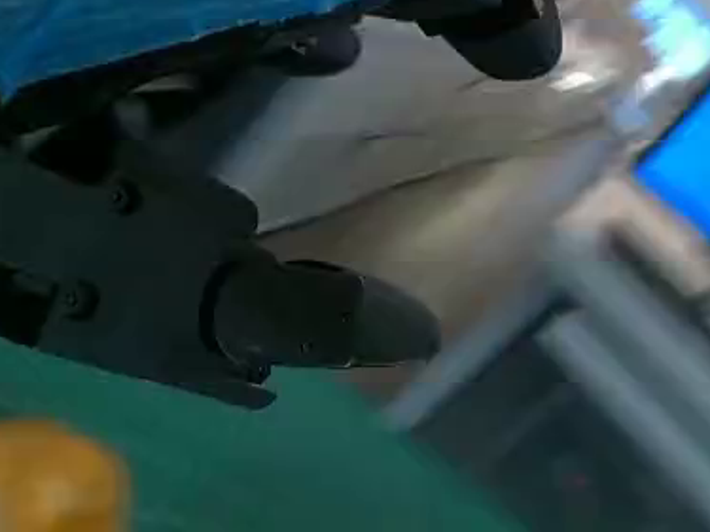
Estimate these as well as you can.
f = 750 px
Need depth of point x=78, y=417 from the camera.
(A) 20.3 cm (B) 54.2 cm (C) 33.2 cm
C
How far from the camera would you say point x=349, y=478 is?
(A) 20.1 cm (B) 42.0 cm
B
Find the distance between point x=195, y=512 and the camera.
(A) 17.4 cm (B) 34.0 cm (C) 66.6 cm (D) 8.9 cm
B
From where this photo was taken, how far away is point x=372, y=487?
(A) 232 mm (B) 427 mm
B
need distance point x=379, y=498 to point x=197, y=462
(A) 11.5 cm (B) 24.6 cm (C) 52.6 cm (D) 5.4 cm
A
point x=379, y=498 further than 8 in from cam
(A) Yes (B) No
A
